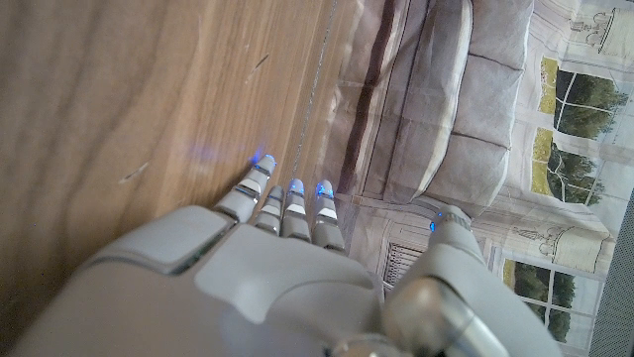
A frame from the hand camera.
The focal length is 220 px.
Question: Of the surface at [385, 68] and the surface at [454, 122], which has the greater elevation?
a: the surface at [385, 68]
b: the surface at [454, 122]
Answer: b

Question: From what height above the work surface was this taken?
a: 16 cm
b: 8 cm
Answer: b

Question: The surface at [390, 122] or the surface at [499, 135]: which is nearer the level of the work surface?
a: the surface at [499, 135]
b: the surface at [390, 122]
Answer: b

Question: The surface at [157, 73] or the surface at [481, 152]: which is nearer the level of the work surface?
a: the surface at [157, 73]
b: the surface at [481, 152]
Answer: a

